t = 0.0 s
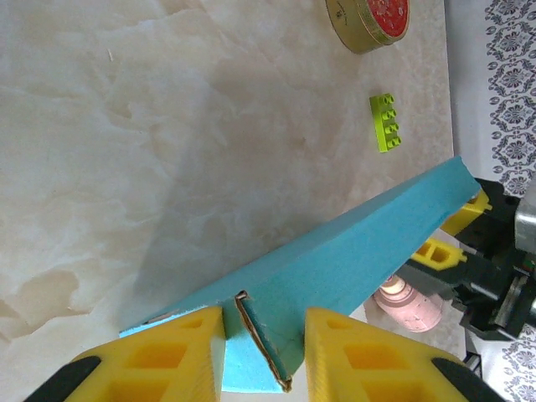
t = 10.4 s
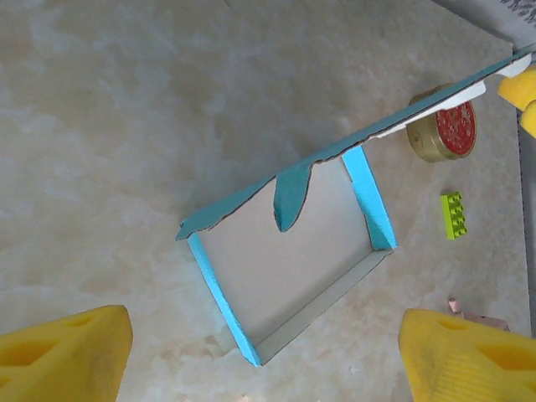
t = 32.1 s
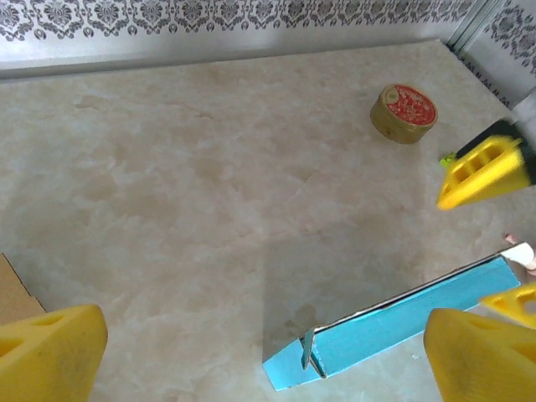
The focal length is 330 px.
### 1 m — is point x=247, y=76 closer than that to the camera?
yes

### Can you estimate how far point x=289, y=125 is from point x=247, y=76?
0.12 m

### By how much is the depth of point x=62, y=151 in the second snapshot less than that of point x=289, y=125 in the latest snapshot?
0.27 m

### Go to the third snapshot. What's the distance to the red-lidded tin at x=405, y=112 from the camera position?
0.51 m

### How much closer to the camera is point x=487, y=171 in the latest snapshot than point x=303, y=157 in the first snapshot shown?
0.08 m

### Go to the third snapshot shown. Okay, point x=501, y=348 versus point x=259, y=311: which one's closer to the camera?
point x=501, y=348

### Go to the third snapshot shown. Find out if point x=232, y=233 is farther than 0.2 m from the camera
yes

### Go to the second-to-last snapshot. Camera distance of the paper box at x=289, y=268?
0.32 m

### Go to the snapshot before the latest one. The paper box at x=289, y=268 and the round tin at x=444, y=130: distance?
0.27 m

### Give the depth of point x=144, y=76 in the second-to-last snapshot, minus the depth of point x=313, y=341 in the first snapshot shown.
0.18 m

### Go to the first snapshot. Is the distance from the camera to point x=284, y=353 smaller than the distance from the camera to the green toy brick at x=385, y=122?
yes

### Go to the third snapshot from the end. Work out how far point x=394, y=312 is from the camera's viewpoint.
0.34 m

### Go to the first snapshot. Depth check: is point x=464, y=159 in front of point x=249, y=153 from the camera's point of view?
no

